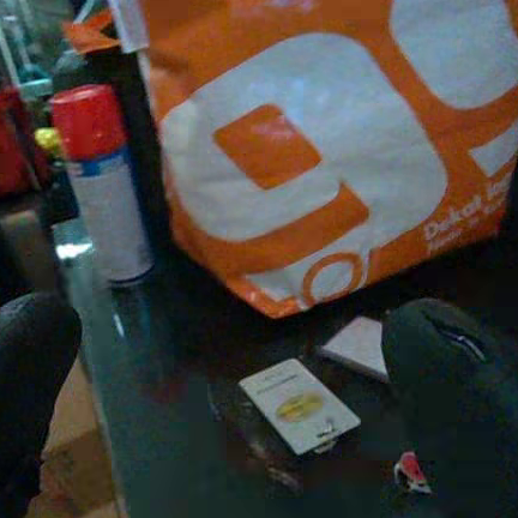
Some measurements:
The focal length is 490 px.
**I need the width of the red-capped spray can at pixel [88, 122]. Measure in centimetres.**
Something like 5.5 centimetres.

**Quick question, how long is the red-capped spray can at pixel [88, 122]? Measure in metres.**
My estimate is 0.190 metres.

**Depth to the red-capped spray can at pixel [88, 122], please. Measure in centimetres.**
Somewhere near 41.7 centimetres.

